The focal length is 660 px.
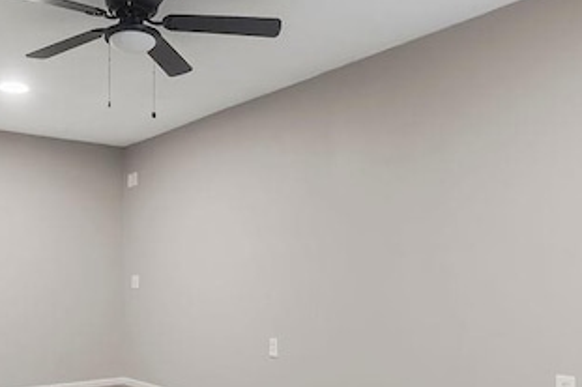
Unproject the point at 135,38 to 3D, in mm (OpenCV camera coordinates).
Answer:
(-639, -627, 2721)

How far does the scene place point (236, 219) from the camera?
4.68 m

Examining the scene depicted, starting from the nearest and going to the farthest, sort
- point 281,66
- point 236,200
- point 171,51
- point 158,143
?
point 171,51
point 281,66
point 236,200
point 158,143

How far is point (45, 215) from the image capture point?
5.42 m

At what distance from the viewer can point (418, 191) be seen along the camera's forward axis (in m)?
3.51

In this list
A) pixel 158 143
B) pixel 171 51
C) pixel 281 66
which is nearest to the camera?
pixel 171 51

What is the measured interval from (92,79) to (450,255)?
7.62ft

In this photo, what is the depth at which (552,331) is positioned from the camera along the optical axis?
9.47 feet

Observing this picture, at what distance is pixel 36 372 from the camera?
5203mm

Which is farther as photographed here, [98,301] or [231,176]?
[98,301]

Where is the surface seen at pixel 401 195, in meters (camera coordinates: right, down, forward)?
(0.57, 0.02, 3.59)

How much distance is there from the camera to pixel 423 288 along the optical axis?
3.42m

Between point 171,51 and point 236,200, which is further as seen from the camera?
point 236,200

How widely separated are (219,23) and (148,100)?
203cm

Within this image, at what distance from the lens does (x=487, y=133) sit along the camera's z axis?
3.23 metres

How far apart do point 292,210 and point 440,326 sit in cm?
130

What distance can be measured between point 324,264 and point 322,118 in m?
0.88

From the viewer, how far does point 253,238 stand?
4517 millimetres

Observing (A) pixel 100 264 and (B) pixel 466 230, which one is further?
(A) pixel 100 264

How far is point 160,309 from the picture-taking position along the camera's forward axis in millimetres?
5338

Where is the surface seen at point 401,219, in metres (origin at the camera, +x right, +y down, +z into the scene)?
(0.57, 0.15, 3.58)

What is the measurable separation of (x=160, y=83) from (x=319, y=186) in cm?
118

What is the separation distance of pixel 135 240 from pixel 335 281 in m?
2.44
